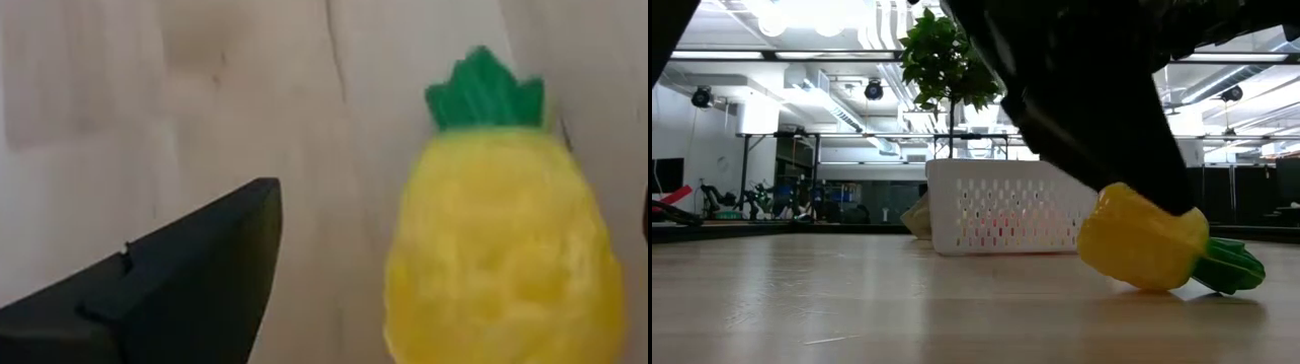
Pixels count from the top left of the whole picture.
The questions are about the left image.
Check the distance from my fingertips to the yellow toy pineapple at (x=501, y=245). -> 0.012 meters
